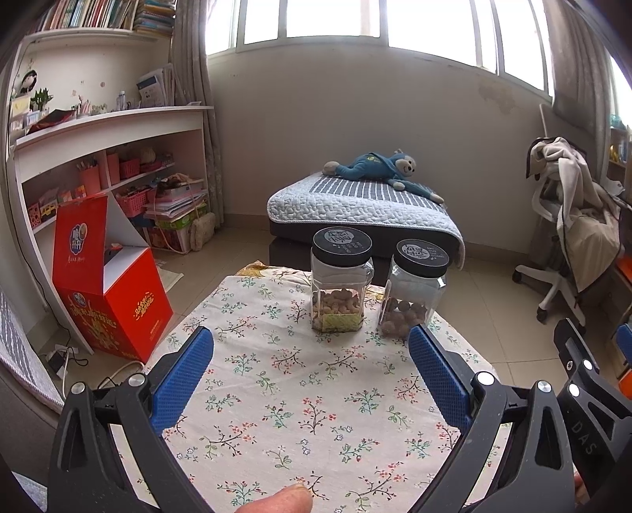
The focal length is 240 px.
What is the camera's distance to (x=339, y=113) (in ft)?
3.294

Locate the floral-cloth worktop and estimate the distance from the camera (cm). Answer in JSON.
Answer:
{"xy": [300, 402], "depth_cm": 30.3}

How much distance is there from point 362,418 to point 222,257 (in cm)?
102.3

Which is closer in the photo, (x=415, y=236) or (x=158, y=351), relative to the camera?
(x=158, y=351)

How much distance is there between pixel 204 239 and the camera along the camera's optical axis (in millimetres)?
1215

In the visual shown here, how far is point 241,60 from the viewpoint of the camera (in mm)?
921

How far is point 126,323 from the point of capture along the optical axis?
0.518m

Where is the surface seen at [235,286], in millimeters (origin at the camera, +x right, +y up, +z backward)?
(-168, -56, -519)

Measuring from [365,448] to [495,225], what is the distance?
135.6 cm

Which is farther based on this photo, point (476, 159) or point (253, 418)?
point (476, 159)

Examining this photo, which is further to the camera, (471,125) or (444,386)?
(471,125)

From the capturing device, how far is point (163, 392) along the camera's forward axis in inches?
2.52

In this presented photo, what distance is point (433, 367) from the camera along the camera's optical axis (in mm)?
84

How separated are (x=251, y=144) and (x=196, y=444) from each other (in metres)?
1.285

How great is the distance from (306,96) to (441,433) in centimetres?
129.7

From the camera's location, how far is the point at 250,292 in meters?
0.502

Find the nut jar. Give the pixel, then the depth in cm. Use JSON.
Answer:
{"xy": [341, 280], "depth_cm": 35.8}

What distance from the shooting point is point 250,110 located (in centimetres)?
106.6

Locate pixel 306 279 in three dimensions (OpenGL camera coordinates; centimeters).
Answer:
(-1.0, -4.0, -52.7)
